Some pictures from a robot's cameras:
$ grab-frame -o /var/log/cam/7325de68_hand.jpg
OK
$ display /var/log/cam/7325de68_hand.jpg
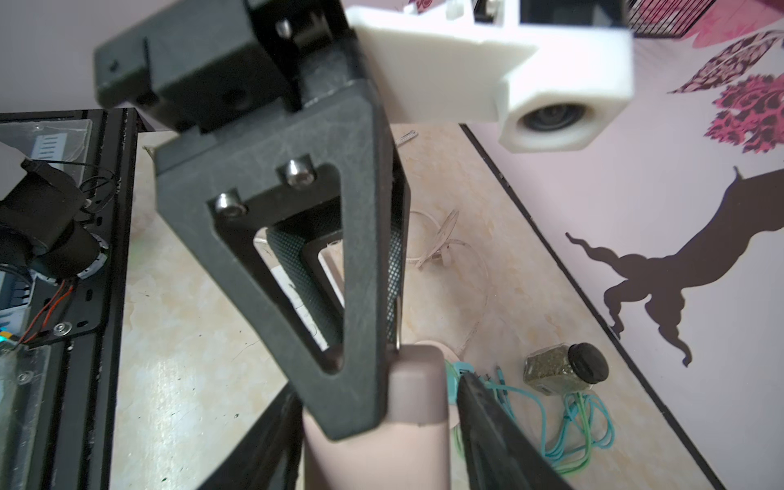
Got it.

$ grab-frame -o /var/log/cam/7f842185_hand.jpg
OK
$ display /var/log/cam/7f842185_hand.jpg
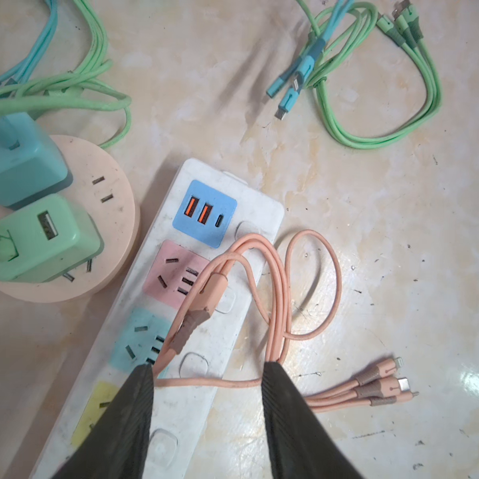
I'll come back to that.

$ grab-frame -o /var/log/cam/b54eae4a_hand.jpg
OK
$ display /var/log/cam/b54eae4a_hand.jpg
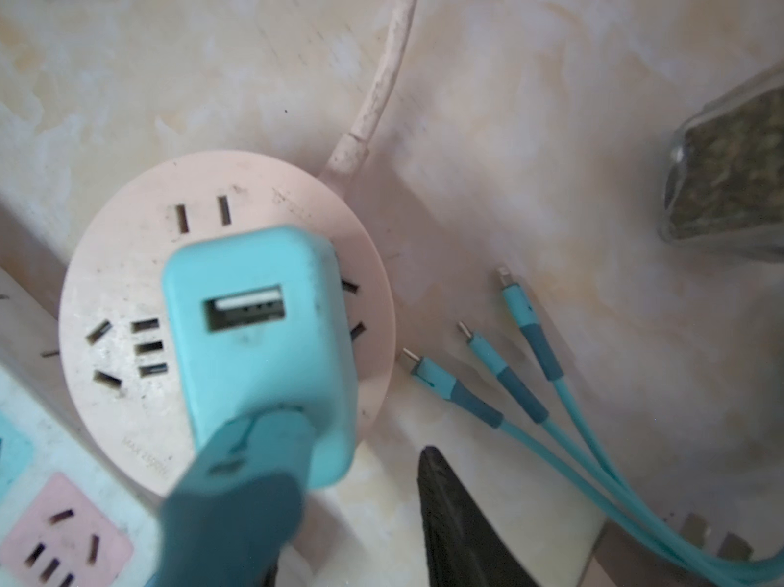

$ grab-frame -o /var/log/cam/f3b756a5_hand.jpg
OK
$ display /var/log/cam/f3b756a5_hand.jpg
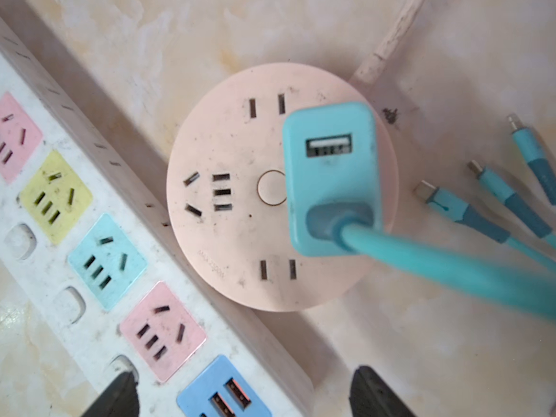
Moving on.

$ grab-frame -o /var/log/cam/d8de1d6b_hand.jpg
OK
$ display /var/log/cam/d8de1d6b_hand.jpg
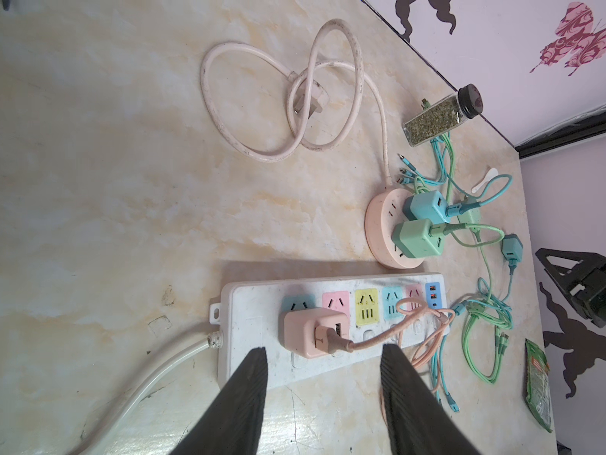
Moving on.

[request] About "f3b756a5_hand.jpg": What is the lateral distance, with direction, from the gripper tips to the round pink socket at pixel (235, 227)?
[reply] It's 2 mm left.
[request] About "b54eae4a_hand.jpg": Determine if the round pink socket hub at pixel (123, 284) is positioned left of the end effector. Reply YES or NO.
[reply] YES
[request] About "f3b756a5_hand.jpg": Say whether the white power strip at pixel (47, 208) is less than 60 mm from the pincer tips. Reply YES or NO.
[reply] NO
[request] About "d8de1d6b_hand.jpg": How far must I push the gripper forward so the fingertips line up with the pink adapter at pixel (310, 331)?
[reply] 65 mm along the approach axis.
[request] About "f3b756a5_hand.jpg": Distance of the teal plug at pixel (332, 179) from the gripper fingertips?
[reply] Close to 62 mm.
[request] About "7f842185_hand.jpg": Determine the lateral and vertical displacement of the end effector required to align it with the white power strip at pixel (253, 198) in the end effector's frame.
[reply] I'd say 35 mm right and 23 mm up.
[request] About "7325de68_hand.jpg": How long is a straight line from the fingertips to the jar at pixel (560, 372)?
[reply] 364 mm in a straight line.
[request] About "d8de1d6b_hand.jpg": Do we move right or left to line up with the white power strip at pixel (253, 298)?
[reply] Left, as far as I can tell.
